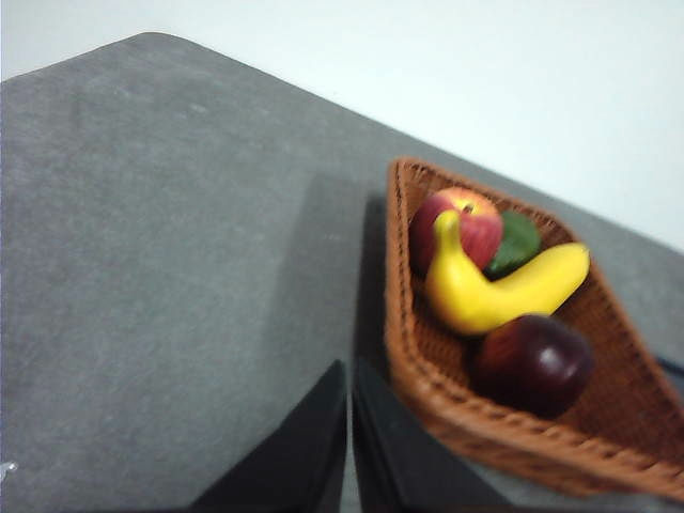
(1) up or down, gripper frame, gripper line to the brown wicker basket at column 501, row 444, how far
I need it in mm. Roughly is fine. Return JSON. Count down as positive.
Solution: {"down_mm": 103}
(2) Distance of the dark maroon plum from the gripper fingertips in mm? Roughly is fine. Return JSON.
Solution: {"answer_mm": 188}
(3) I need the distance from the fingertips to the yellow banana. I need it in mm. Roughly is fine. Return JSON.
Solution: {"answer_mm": 211}
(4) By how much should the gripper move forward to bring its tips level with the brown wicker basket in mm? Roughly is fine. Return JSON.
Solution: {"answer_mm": 92}
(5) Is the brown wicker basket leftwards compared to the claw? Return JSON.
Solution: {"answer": false}
